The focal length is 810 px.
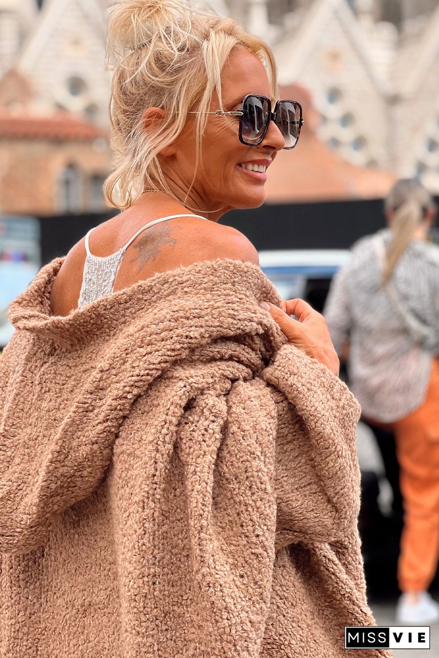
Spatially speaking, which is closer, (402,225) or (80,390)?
(80,390)

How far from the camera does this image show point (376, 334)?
4.15m

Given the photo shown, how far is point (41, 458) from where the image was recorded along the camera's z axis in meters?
1.37

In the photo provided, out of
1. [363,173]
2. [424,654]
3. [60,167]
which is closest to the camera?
[424,654]

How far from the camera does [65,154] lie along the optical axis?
1170 cm

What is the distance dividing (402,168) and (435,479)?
36.9 ft

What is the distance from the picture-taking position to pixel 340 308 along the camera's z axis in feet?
14.1

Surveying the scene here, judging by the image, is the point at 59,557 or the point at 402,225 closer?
the point at 59,557

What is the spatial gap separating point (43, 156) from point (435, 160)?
7.02m

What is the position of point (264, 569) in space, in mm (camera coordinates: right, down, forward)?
(68, 367, 1240)

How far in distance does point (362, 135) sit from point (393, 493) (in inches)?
438

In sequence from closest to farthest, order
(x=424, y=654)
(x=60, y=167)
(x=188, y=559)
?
(x=188, y=559) → (x=424, y=654) → (x=60, y=167)

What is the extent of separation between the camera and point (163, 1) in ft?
4.81

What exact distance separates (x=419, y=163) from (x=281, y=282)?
9.38m

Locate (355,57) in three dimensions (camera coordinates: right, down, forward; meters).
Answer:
(2.47, -4.93, 14.76)

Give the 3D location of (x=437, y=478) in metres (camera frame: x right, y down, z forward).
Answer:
(1.10, 0.75, 4.09)

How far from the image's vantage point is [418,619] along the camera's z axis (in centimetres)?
397

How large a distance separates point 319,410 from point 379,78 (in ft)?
47.7

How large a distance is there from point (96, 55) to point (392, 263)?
32.2 ft

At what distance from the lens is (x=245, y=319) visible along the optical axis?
4.28 ft

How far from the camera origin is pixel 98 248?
1.46m

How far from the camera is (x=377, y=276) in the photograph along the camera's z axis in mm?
4121

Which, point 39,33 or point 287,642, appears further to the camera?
point 39,33
